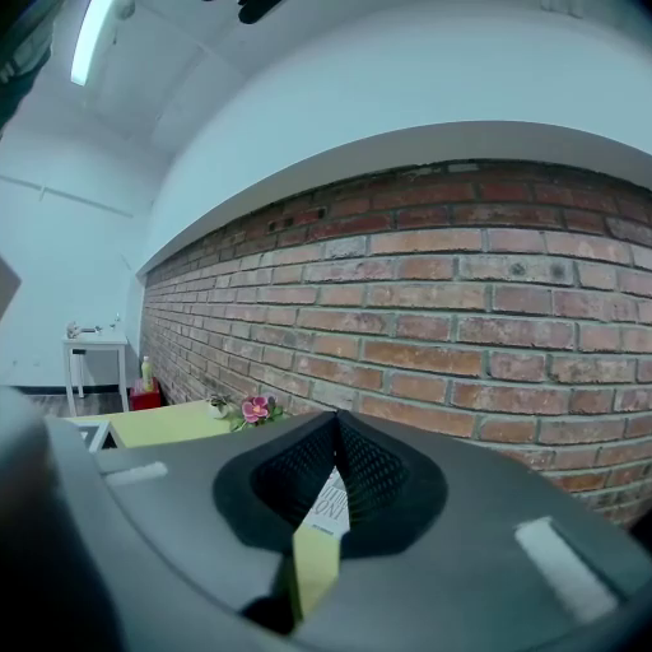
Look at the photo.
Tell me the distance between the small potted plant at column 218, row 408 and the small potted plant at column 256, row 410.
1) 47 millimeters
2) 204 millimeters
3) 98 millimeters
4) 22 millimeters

2) 204 millimeters

